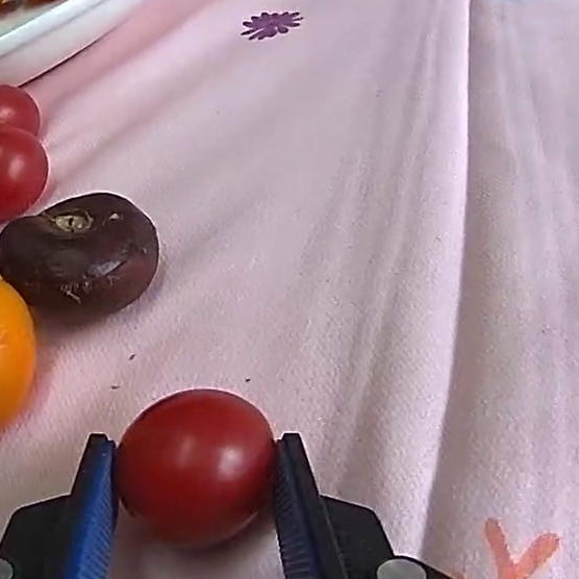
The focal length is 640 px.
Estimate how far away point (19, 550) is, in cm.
8.4
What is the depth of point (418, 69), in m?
0.20
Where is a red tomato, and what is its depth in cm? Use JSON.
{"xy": [195, 463], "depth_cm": 10.7}
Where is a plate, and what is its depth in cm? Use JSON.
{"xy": [27, 35], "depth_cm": 20.3}
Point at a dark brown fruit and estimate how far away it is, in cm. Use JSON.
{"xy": [79, 256], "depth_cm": 15.2}
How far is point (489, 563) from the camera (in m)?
0.10
